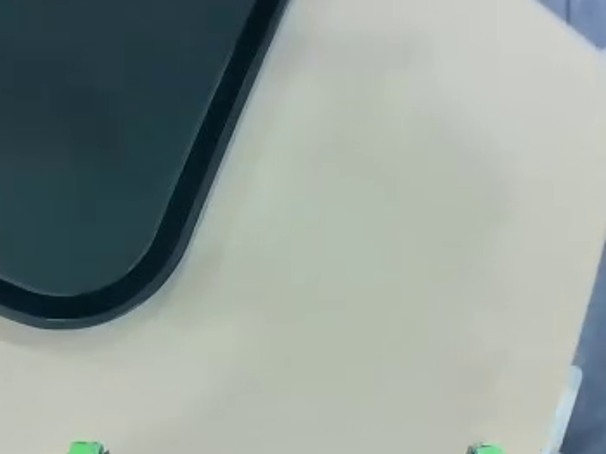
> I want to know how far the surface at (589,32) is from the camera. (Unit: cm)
Maybe 155.3 centimetres.
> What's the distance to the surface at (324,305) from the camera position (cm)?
Somewhere near 31.2 centimetres.
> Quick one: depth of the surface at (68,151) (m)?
Its depth is about 0.272 metres.
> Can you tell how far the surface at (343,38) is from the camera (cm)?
I'd say 32.6 centimetres.
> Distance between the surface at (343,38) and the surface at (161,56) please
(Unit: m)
Estimated: 0.099 metres.
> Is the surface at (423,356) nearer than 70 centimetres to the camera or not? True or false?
True
